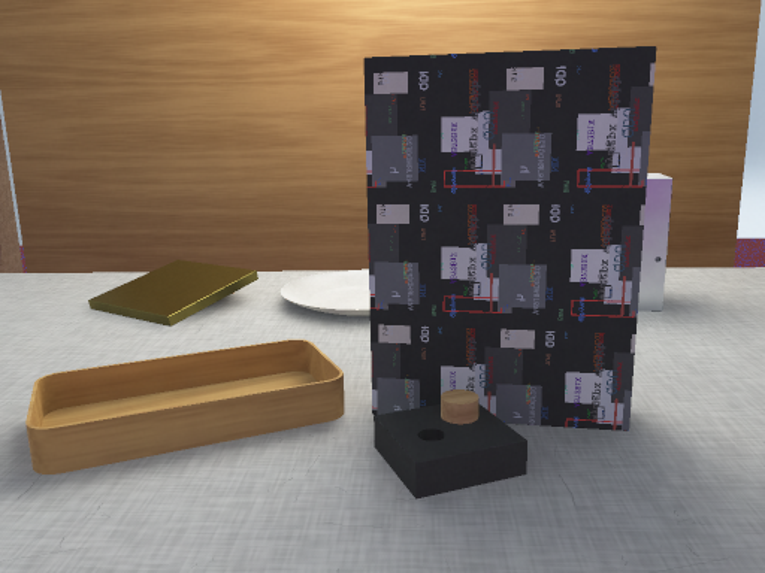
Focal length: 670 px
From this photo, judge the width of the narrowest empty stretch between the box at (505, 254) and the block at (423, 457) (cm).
1.0

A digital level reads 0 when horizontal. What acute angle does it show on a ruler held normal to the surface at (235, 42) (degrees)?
0

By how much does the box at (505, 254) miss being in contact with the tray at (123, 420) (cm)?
2.1

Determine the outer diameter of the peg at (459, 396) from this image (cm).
2.4

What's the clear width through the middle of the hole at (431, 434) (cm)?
1.7

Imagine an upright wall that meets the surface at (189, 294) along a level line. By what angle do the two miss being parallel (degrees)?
80

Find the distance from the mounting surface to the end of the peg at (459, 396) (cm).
1.3

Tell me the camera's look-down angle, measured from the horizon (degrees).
13

